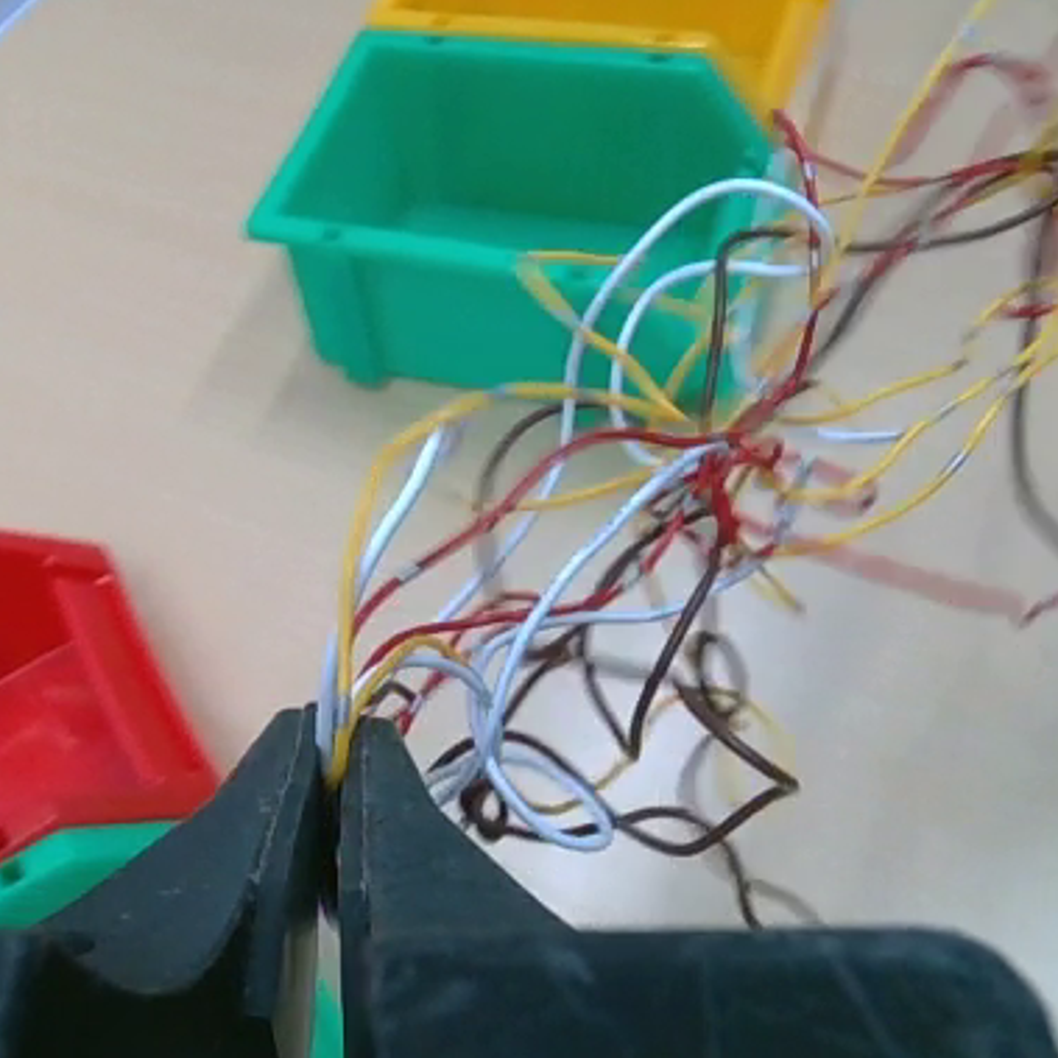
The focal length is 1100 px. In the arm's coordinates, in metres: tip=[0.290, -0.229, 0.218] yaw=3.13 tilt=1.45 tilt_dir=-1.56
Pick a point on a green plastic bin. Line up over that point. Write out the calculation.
Green plastic bin: pixel (456, 154)
Going straight down, the gripper lands at: (491, 1036)
Error right in the picture ≈ 0.012 m (measured in the arm's xy plane; from this camera angle, the point appears left of the landing spot)
Error up in the picture ≈ 0.347 m
Picture right, in the arm's axes = (cos(yaw), sin(yaw)) = (cos(3.13), sin(3.13)) = (-1.000, 0.012)
Picture up, in the arm's axes = (-sin(yaw), cos(yaw)) = (-0.012, -1.000)
Move = error right × picture right + error up × picture up = 0.012 × (-1.000, 0.012) + 0.347 × (-0.012, -1.000) = (-0.016, -0.347) m
New position = tip + move = (0.290, -0.229) + (-0.016, -0.347) = (0.274, -0.576) m
Length of the move = √((-0.016)² + (-0.347)²) = 0.347 m
Lined up already (within 0.02 m)? 0.347 ≥ 0.02, so no
